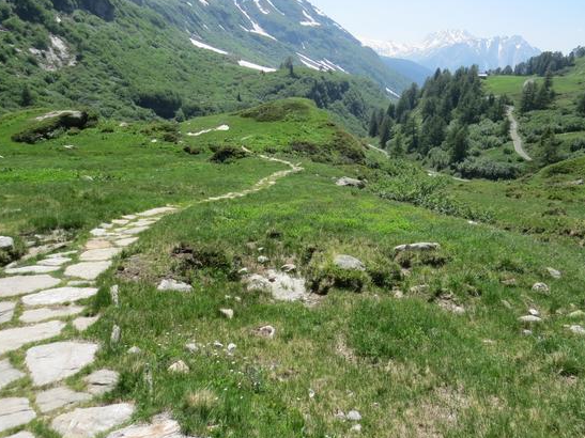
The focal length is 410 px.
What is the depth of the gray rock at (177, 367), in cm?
682.4
